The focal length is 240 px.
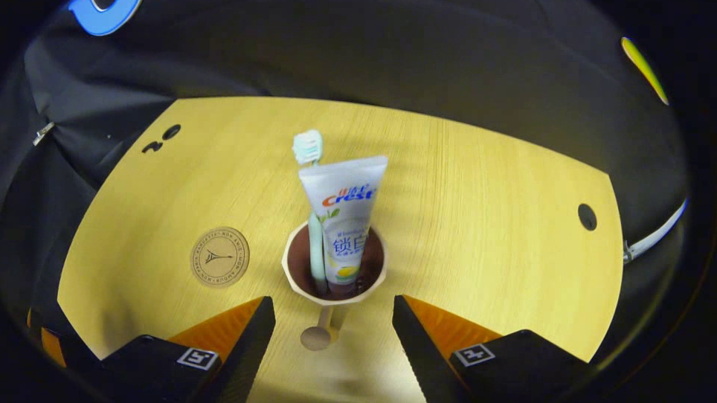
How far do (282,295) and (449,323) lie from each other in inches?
8.08

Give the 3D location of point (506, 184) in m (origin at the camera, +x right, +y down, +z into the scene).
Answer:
(0.231, -0.028, 0.320)

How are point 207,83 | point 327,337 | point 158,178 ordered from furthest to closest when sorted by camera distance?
point 207,83 > point 158,178 > point 327,337

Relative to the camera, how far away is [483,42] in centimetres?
18.9

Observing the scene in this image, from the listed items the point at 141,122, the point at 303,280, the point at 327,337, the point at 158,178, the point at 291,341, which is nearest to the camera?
the point at 327,337

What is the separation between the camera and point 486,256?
0.266 m

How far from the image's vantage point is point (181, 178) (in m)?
0.342

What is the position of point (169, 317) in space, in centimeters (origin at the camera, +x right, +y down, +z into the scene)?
(-25.8, 19.3, 21.8)

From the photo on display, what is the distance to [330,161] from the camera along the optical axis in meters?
0.351

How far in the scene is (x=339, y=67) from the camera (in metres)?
0.305

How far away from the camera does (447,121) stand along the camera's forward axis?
38.7 cm

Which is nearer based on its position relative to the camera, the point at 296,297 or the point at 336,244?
the point at 336,244

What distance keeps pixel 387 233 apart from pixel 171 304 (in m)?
0.324

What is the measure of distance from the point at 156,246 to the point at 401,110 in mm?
497

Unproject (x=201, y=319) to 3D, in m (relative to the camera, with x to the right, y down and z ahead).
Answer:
(-0.197, 0.179, 0.224)

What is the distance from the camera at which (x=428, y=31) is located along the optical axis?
7.94 inches

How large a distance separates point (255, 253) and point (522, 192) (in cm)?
39.8

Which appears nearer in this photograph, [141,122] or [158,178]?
[158,178]

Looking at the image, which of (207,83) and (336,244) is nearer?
(336,244)

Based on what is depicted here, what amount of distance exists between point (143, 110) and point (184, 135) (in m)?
0.307

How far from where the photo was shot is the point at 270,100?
43.7 centimetres

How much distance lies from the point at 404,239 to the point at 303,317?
0.518 ft

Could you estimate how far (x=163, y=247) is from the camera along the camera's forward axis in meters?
0.273
